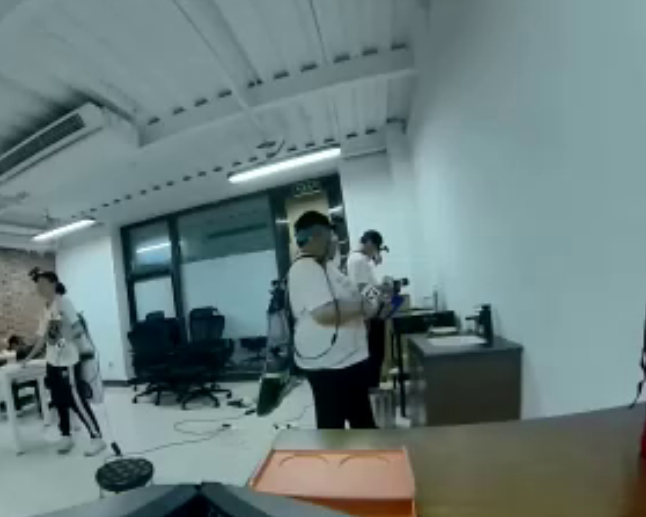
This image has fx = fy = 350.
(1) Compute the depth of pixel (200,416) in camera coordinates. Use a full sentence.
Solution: Pixel (200,416) appears at a camera distance of 292.5 centimetres.
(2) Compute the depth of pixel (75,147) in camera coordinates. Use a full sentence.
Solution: Pixel (75,147) appears at a camera distance of 238.6 centimetres.
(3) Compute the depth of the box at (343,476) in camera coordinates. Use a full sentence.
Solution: The box at (343,476) appears at a camera distance of 48.7 centimetres.
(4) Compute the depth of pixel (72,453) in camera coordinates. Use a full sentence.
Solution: Pixel (72,453) appears at a camera distance of 200.3 centimetres.
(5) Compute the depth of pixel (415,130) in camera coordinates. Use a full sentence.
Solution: Pixel (415,130) appears at a camera distance of 332.8 centimetres.
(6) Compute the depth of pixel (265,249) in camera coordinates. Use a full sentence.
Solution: Pixel (265,249) appears at a camera distance of 457.9 centimetres.
